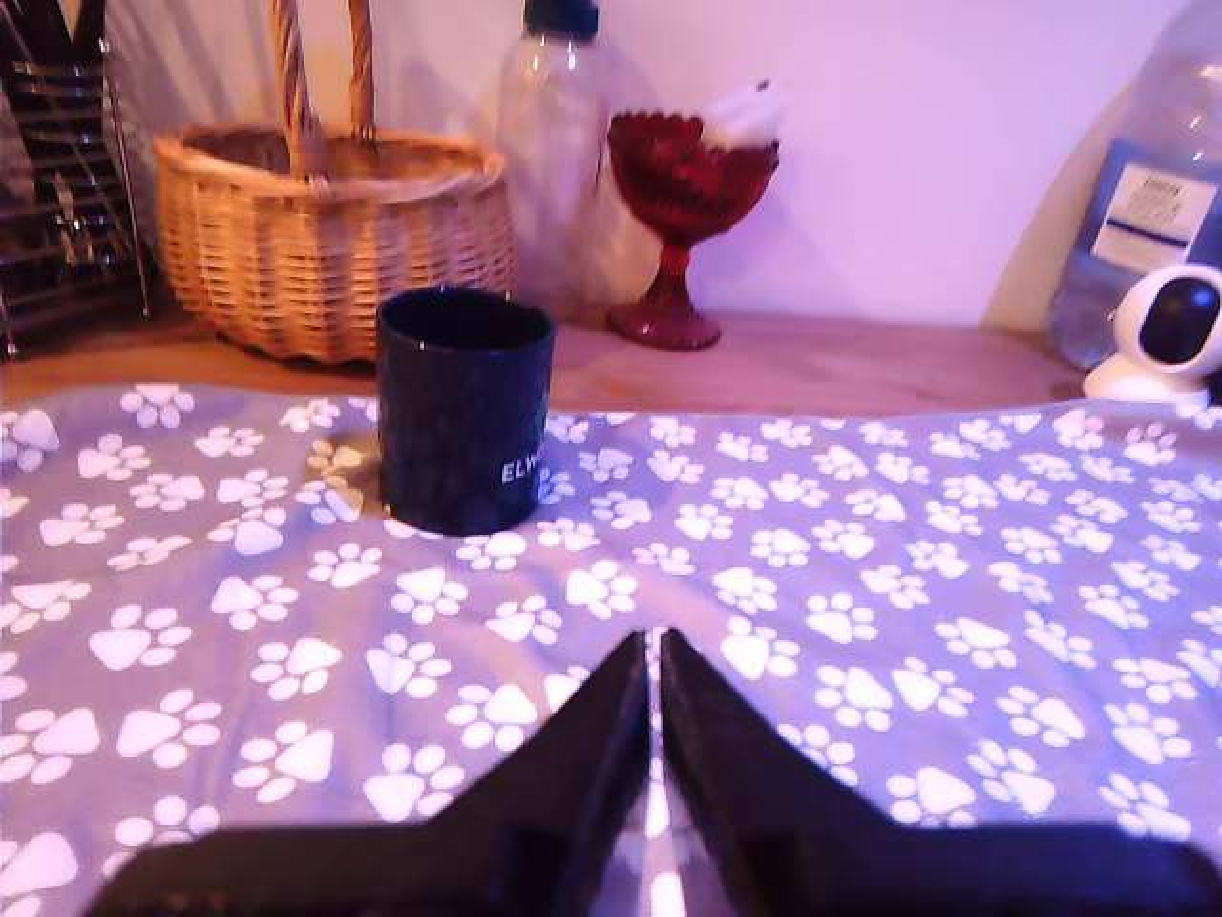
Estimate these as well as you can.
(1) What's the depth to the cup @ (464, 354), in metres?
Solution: about 0.366 m
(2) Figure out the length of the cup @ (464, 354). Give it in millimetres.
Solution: about 123 mm
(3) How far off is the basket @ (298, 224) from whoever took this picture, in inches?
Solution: about 19.0 in
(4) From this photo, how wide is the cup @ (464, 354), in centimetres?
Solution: about 7.6 cm
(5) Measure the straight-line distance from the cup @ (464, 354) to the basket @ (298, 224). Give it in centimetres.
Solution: about 18.4 cm
